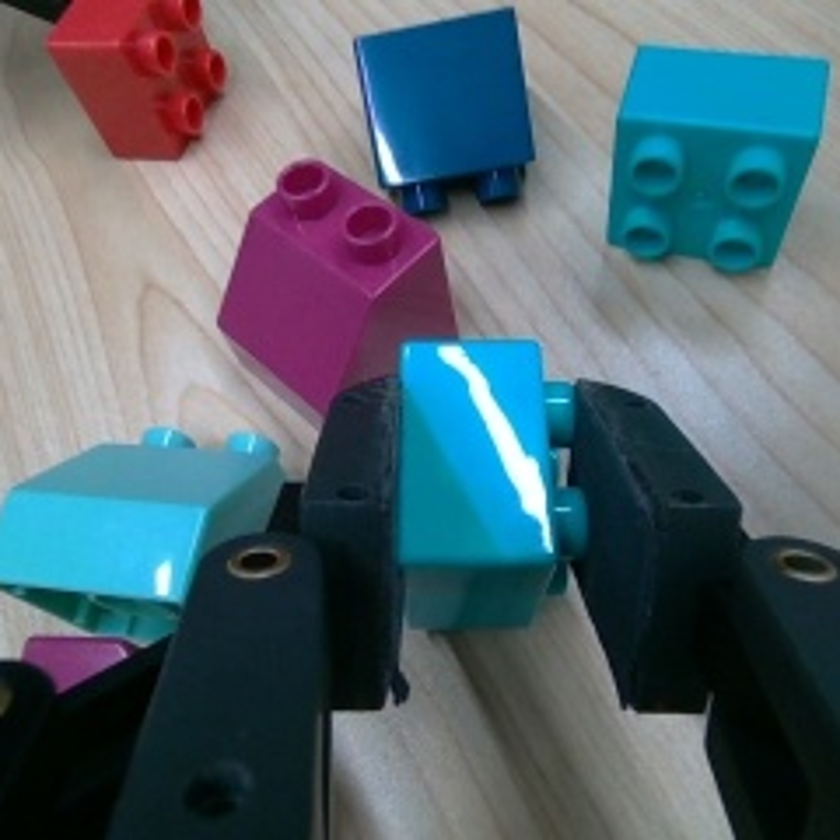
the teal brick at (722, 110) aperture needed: 3.0 cm
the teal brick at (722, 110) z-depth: 12.2 cm
